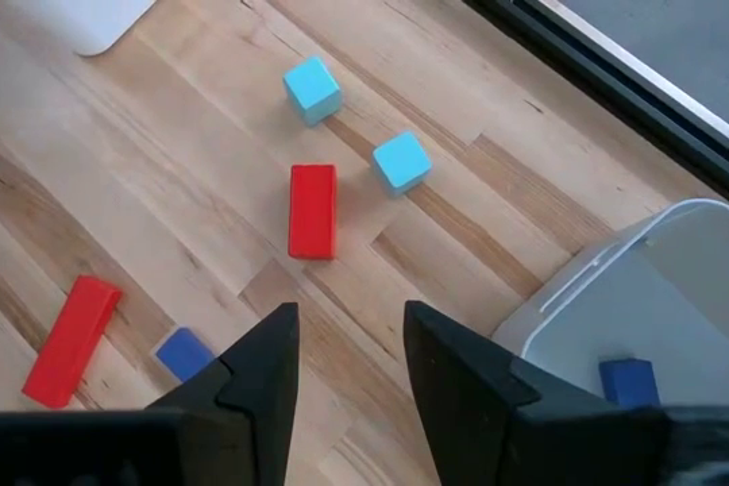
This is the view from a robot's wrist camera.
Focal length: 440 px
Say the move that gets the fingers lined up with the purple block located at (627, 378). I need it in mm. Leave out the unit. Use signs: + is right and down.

[+185, +119]

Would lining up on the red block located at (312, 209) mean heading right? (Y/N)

N

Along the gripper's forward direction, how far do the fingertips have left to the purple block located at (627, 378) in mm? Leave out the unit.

130

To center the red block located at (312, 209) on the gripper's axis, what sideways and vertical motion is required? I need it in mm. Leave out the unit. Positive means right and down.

[-13, +24]

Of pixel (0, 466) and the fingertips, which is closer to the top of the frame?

the fingertips

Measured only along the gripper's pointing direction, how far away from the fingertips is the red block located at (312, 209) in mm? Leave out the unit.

180

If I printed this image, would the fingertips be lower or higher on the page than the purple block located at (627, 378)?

higher

